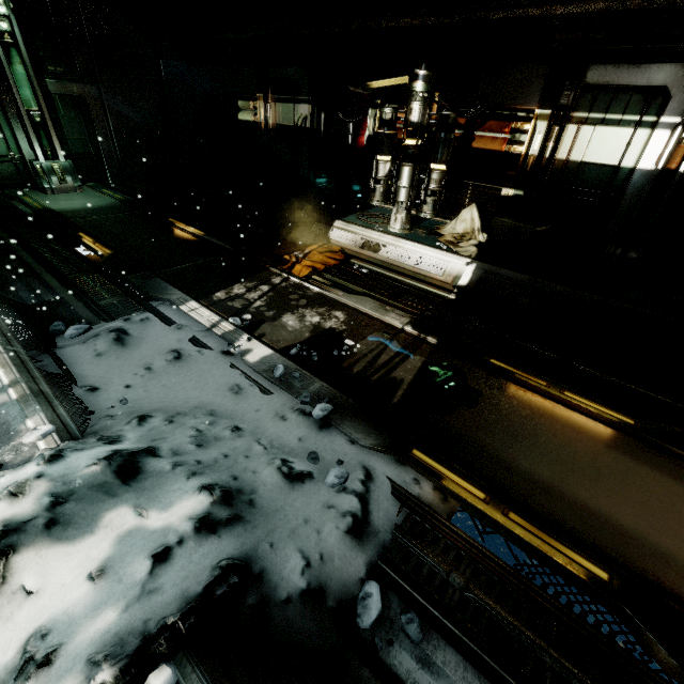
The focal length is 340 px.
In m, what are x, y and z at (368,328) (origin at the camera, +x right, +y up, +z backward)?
(0.33, 0.17, -4.34)

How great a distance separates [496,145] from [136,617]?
7643 mm

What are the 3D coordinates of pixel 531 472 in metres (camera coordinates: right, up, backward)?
(1.50, -1.03, -2.70)

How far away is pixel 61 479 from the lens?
1.70 metres

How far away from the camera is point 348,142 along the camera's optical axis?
32.0 ft

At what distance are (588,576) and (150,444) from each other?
2.84 metres

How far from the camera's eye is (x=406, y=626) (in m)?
1.80

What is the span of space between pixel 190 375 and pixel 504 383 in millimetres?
3201

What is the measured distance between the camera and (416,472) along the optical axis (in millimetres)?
2635

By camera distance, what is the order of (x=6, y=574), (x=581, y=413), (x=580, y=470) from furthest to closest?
1. (x=581, y=413)
2. (x=580, y=470)
3. (x=6, y=574)

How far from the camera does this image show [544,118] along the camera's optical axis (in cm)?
558

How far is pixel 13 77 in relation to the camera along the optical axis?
782 centimetres

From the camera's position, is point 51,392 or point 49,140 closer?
point 51,392

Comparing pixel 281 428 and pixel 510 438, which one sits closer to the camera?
pixel 281 428

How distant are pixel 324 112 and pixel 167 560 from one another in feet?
32.4

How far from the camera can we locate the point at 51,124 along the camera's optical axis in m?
8.45

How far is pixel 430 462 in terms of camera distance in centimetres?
267

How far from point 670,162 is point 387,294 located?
4.29 m

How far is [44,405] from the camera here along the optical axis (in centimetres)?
240

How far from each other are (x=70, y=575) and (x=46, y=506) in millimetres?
345

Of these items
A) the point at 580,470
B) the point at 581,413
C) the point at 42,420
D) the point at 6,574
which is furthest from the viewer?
the point at 581,413

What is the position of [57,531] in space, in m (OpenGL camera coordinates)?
(-1.28, -0.85, -1.53)

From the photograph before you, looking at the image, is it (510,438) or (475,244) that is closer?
(510,438)
